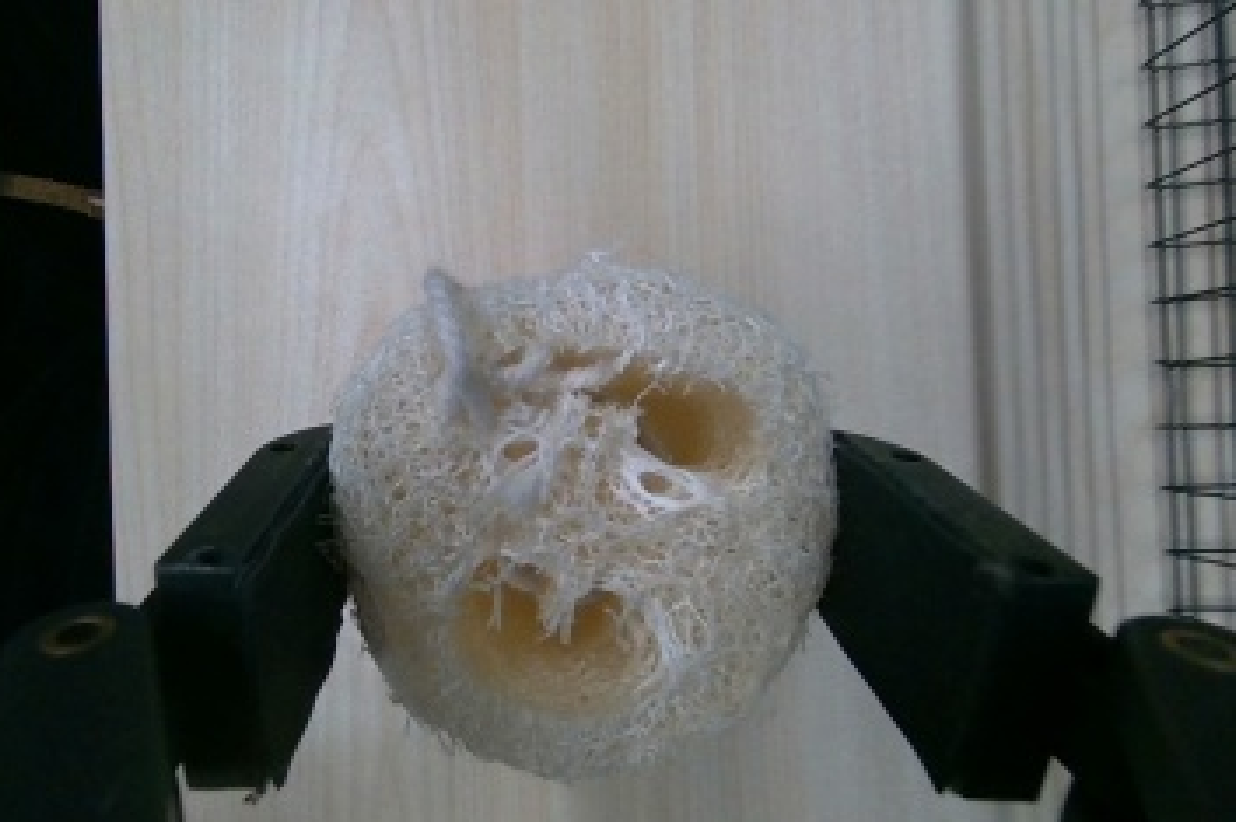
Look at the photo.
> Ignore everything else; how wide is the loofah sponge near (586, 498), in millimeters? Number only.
49
